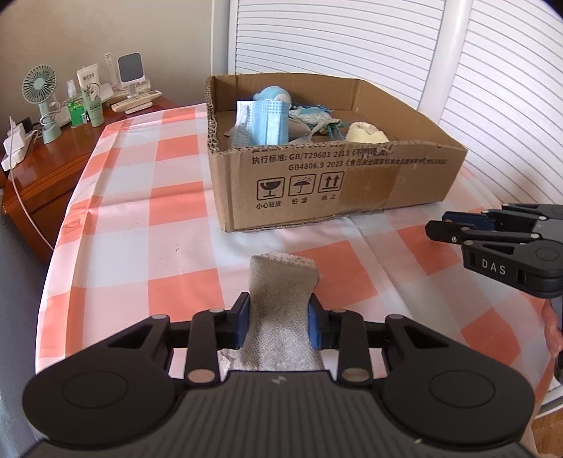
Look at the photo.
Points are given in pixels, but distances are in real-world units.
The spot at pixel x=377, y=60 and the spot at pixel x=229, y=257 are 0.559 m apart.
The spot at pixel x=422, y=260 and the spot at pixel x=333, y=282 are 0.092 m apart.
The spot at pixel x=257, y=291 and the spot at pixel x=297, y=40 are 0.733 m apart.
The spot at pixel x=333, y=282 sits 0.194 m from the camera.
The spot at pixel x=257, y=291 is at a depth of 0.155 m.
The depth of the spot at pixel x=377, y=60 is 0.467 m.
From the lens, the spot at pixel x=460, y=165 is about 0.226 m away.
